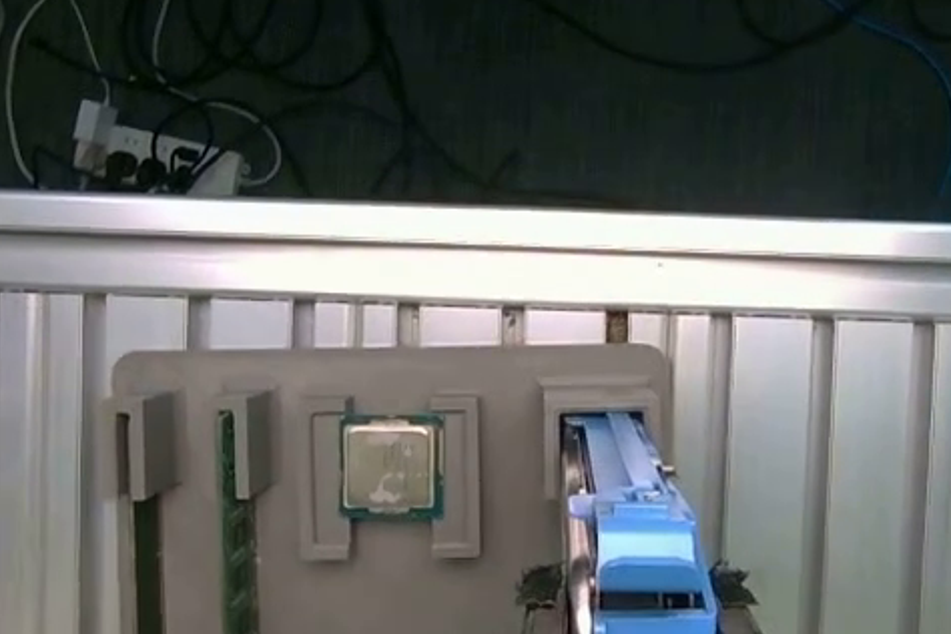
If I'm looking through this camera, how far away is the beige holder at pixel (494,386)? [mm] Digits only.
296

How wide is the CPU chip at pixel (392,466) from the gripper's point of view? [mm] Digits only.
36

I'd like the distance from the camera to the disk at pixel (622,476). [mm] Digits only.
178

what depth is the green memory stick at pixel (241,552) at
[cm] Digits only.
28.0

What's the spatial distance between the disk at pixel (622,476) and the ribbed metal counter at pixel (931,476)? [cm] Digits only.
18.6

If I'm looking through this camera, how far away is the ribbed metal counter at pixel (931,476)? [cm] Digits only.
30.9

